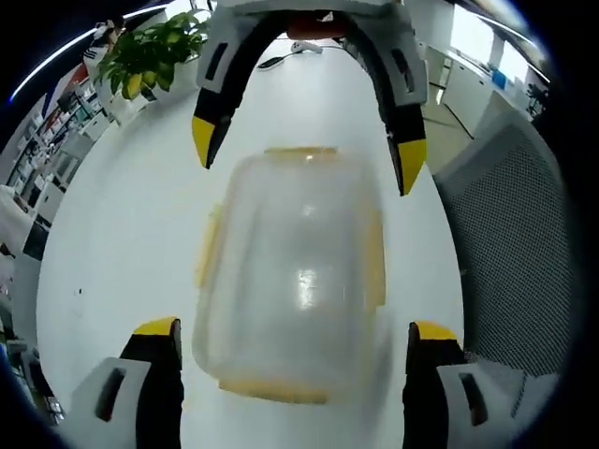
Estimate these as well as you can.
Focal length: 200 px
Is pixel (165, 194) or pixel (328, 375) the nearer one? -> pixel (328, 375)
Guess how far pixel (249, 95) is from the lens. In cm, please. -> approx. 35.8 centimetres
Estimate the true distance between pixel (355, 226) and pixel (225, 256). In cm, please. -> approx. 14.0 centimetres
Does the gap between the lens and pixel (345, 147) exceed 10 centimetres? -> yep
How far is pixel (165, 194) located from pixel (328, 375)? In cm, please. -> approx. 31.3 centimetres
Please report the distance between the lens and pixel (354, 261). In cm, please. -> approx. 18.6 centimetres
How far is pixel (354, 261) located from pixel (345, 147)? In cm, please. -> approx. 16.3 centimetres
